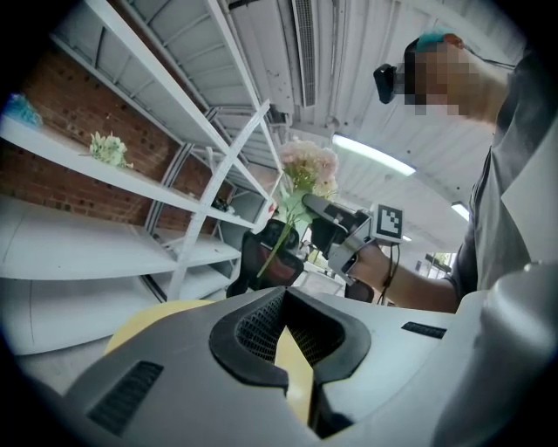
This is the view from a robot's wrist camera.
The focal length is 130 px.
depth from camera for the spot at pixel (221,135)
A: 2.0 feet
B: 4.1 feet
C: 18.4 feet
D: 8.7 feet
B
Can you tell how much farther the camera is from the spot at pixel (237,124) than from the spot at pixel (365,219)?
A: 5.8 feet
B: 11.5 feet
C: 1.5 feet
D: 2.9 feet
D
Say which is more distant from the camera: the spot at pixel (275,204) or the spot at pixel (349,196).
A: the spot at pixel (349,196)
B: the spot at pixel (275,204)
A
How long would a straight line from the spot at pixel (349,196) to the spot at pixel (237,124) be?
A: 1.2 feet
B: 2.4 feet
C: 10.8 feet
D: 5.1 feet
C
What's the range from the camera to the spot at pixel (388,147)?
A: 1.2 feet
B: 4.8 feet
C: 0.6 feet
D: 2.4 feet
B
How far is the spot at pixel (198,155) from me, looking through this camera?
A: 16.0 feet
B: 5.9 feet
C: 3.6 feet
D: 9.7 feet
C
